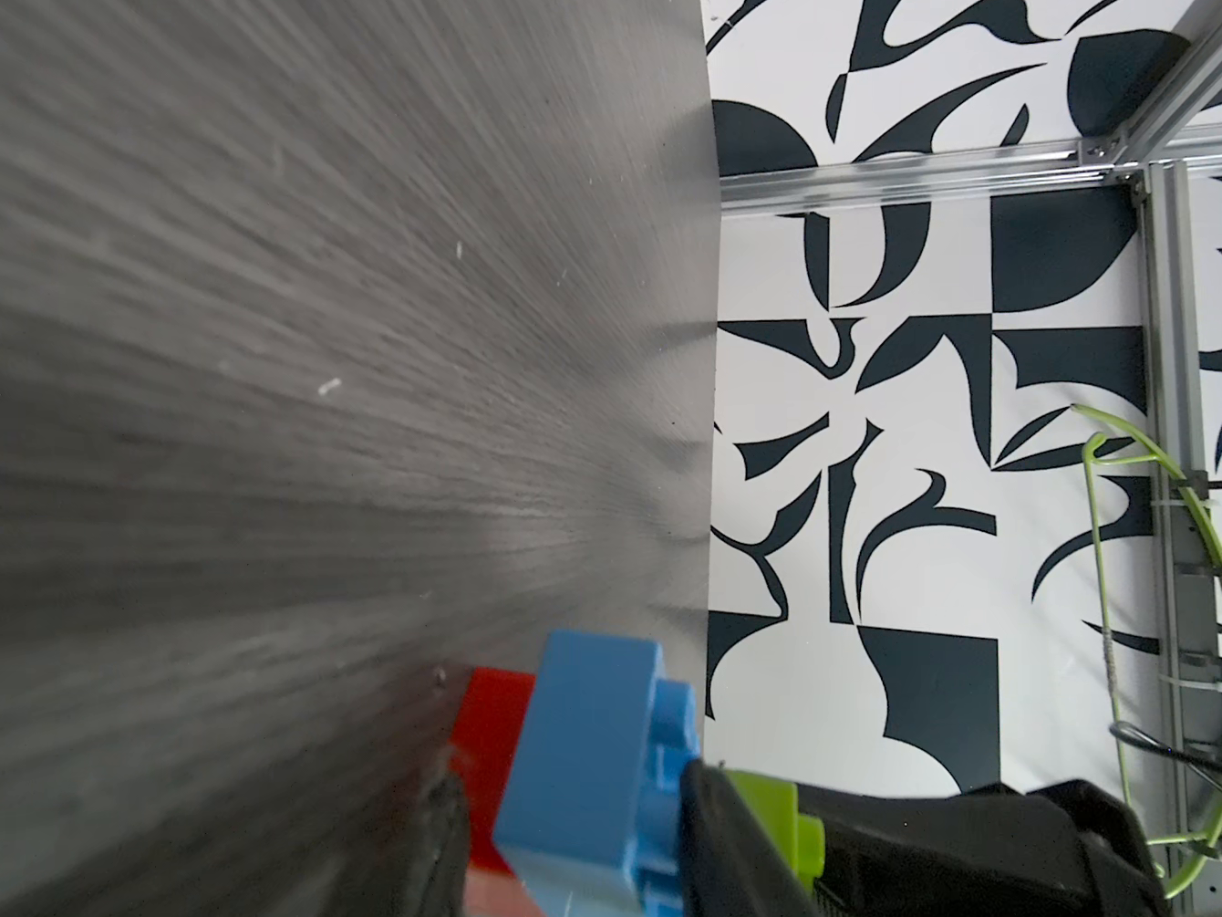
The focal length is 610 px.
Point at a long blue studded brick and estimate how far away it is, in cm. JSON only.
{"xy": [608, 735], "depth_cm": 8.6}
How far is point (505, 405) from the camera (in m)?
0.130
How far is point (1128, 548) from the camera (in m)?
0.601
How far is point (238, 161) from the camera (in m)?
0.062
